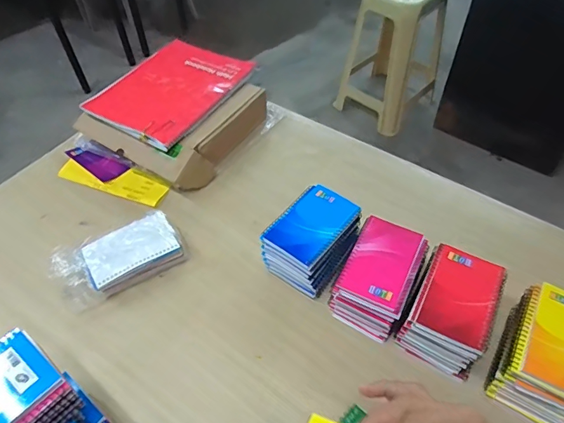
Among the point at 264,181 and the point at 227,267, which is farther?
the point at 264,181

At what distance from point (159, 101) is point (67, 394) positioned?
0.57 metres

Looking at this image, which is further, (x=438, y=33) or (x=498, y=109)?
(x=438, y=33)

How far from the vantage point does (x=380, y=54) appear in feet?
8.65

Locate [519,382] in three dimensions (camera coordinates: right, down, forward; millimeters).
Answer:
(278, 201, 512)

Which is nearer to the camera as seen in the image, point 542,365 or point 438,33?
point 542,365

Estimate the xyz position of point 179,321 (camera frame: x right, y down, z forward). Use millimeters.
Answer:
(-152, 164, 648)

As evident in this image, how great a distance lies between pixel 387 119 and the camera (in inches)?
91.79

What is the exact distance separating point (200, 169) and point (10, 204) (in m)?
0.34

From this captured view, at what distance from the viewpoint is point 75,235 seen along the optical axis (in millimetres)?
750

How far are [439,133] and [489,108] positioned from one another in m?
0.26

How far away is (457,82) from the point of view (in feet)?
6.98

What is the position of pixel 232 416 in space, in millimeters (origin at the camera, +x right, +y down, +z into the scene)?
(-64, 263, 559)

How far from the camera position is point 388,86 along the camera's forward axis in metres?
2.21

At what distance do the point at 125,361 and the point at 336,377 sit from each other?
0.30m

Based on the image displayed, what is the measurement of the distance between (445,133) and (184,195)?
5.824 feet

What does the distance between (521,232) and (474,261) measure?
6.35 inches

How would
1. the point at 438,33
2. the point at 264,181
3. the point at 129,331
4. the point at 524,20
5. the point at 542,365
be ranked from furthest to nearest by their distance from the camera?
the point at 438,33 > the point at 524,20 > the point at 264,181 > the point at 129,331 > the point at 542,365

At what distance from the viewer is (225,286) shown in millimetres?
667

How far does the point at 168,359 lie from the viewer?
62.0 cm

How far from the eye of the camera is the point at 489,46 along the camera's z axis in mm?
1952

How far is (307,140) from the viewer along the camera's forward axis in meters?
0.86

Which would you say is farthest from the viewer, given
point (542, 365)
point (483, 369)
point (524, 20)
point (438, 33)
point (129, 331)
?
point (438, 33)
